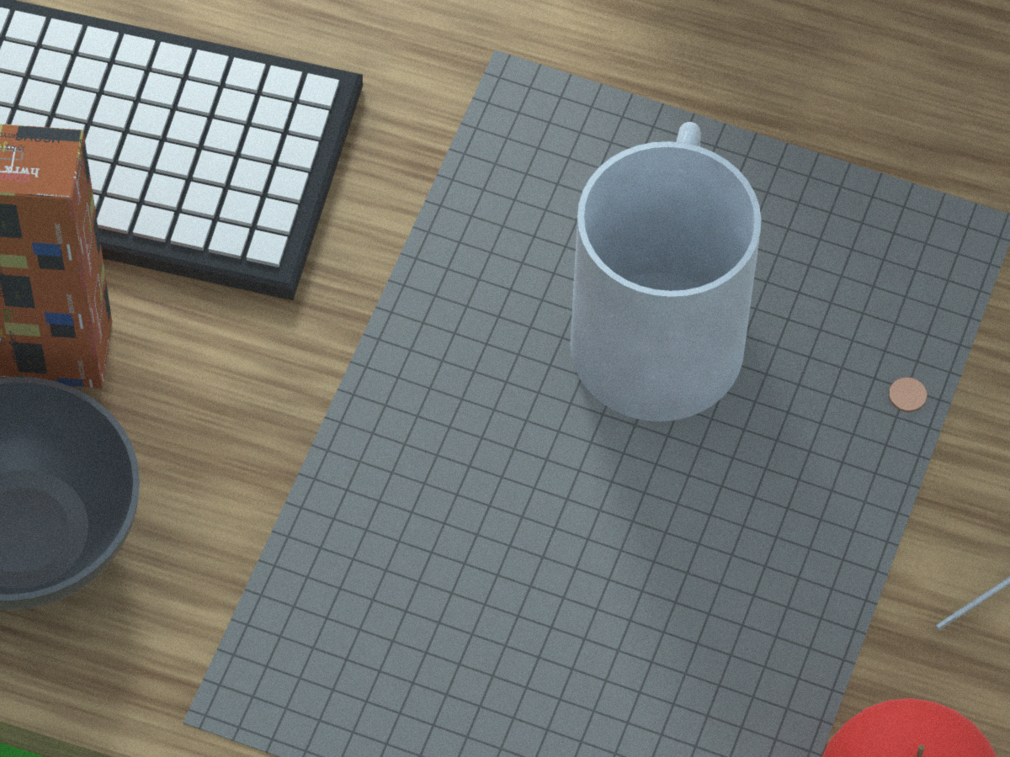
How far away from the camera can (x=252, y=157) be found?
183.8 cm

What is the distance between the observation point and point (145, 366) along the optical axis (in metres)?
1.796

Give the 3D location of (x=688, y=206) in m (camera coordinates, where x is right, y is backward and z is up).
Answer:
(0.086, -1.765, 0.081)

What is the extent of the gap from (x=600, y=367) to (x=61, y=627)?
0.916 feet

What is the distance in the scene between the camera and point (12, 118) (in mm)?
1849

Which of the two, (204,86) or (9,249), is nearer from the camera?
(9,249)

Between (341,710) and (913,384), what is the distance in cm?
32.0

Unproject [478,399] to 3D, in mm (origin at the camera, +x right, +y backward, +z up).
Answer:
(-13, -1788, -10)

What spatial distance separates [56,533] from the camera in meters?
1.745

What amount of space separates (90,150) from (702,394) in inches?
12.85

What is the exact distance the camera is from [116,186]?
5.993 ft

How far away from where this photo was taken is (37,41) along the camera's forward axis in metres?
1.871

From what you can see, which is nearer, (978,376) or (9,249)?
(9,249)

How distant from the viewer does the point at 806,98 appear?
1.878 meters

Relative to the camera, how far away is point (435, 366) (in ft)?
5.896

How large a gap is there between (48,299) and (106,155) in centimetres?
13.7
